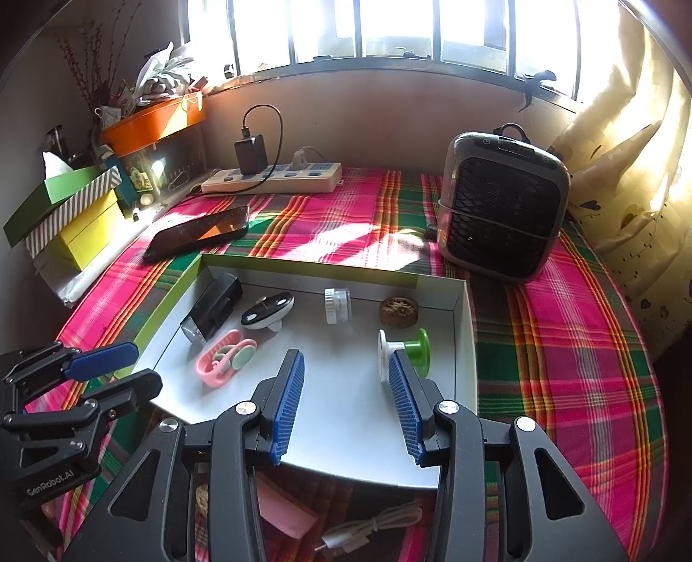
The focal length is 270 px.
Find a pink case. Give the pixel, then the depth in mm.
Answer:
[283,506], 101 mm

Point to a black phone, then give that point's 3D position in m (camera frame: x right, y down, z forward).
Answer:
(199,234), at (-0.191, -0.074, 0.310)

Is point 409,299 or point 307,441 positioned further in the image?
point 409,299

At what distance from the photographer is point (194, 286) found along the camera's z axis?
22.8 cm

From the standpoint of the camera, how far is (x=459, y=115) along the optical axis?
36.3cm

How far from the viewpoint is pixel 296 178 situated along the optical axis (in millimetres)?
380

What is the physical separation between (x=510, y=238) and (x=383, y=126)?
0.352 metres

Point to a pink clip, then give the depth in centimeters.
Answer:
[222, 359], 16.9 centimeters

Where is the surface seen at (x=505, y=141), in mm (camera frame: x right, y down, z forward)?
(131, -121, 163)

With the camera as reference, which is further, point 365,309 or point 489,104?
point 489,104

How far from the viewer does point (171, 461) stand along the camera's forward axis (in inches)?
1.94

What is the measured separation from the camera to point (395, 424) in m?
0.151

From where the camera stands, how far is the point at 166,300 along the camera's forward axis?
7.58 inches

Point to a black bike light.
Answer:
(214, 309)

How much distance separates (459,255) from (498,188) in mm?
76

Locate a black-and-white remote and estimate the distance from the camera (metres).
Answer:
(267, 310), 0.195 metres

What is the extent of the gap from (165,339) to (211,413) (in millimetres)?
85

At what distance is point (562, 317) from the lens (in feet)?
0.648

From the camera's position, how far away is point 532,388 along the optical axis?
0.511ft

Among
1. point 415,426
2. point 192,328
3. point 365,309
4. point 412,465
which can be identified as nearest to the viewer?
point 415,426

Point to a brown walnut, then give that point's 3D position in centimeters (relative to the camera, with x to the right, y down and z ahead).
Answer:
(399,310), at (3.9, 1.4, 18.6)

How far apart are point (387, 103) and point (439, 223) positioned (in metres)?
0.309

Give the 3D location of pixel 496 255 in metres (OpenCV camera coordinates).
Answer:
(0.138, -0.032, 0.212)
